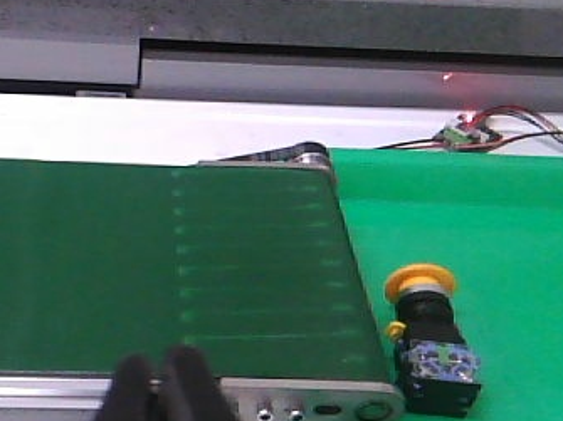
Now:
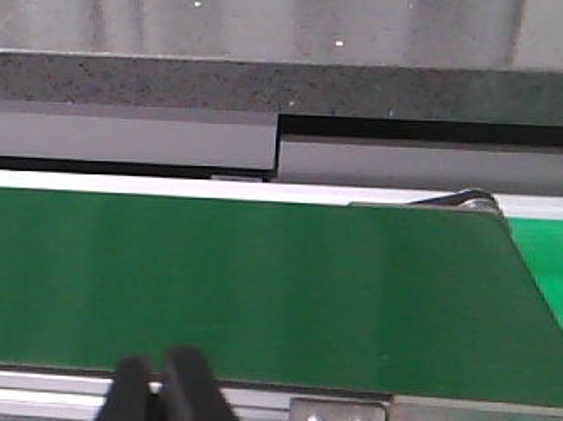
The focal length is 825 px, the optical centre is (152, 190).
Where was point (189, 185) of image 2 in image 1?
[56, 111]
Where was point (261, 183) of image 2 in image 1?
[125, 100]
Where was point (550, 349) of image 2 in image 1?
[352, 319]
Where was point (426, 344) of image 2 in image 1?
[252, 321]
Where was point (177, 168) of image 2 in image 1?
[43, 84]
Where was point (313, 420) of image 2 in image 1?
hidden
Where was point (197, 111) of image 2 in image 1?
[60, 32]
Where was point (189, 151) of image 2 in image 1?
[53, 69]
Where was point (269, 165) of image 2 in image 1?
[133, 80]
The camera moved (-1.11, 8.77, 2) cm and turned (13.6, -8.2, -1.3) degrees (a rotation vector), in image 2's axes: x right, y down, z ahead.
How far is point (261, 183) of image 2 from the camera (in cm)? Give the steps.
Same point in image 1: (125, 100)
Lens distortion: small
Corrected for the turn = (125, 100) rotated by (-13.6, 8.2, 1.3) degrees = (244, 298)
Shift in y = 298 - 183 = 115 px
Pixels from centre = 298 - 190 = 108 px
Depth = (focal length · move down - pixels from centre · move ahead) / shift = (825 · 8.77 - 108 · 2) / 115 = (7235.25 - 216) / 115 = 7019.25 / 115 = 61.0 cm
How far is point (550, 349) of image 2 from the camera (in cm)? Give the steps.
Same point in image 1: (352, 319)
Lens distortion: small
Corrected for the turn = (352, 319) rotated by (-13.6, 8.2, 1.3) degrees = (497, 551)
Shift in y = 551 - 349 = 202 px
Pixels from centre = 551 - 190 = 361 px
Depth = (focal length · move down - pixels from centre · move ahead) / shift = (825 · 8.77 - 361 · 2) / 202 = (7235.25 - 722) / 202 = 6513.25 / 202 = 32.2 cm
